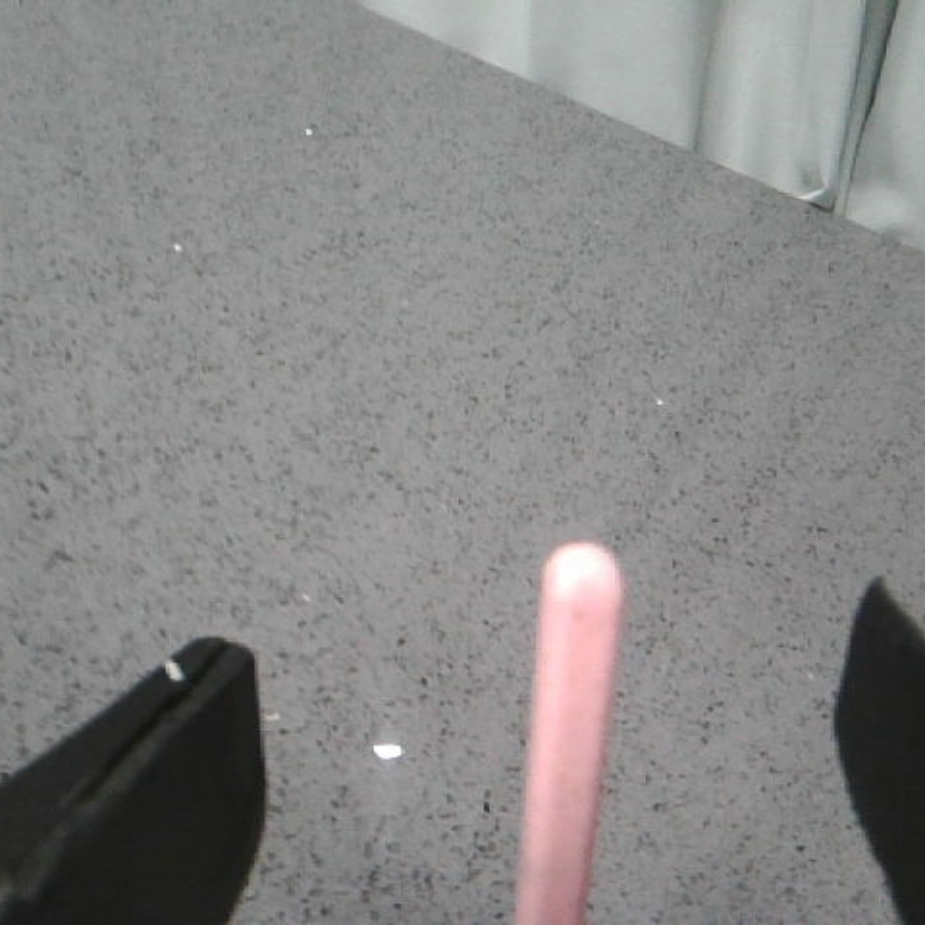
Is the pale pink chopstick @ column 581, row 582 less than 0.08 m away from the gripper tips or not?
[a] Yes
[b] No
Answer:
a
